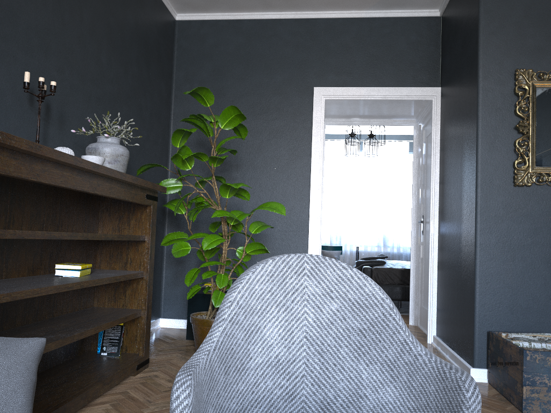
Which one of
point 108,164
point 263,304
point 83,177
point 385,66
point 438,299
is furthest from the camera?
point 385,66

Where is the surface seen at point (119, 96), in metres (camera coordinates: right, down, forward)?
(-1.14, -0.86, 3.48)

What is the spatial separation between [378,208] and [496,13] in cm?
575

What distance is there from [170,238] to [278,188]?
49.0 inches

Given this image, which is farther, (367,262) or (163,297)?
(367,262)

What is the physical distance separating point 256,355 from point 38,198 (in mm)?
1811

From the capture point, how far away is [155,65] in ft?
13.6

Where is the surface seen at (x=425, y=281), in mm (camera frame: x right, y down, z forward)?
(1518, 681, 4815)

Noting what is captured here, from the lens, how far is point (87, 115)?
303cm

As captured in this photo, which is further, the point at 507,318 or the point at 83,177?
the point at 507,318

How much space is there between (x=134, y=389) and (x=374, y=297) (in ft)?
6.18

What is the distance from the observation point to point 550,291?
304cm

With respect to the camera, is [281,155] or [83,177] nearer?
[83,177]

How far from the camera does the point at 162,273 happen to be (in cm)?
449

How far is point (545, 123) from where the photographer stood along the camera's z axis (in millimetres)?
3081

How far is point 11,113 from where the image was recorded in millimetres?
2316

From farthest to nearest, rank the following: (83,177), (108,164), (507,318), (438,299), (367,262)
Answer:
(367,262) → (438,299) → (507,318) → (108,164) → (83,177)

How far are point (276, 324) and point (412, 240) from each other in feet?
13.8

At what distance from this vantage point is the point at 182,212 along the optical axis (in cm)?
363

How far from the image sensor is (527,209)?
10.1ft

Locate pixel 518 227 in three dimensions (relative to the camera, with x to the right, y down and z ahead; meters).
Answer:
(1.57, 0.08, 3.08)

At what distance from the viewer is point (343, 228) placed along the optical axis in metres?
8.84

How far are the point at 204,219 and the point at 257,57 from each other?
1618 millimetres
